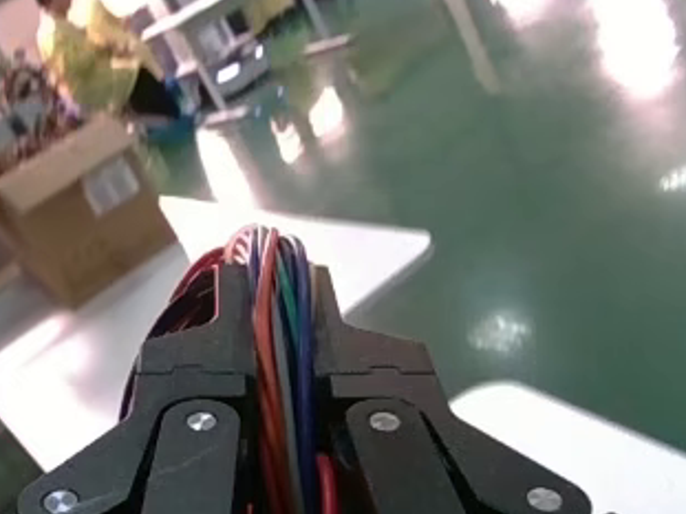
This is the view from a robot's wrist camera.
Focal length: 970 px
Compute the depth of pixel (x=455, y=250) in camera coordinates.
Roughly 290.4 cm.

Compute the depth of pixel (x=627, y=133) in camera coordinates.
Roughly 309.8 cm.

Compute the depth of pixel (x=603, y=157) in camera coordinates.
Roughly 301.3 cm.

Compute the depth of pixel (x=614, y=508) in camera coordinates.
Roughly 78.5 cm.

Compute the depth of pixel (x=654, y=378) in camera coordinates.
Roughly 201.9 cm.

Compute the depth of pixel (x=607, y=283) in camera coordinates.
Roughly 239.3 cm.

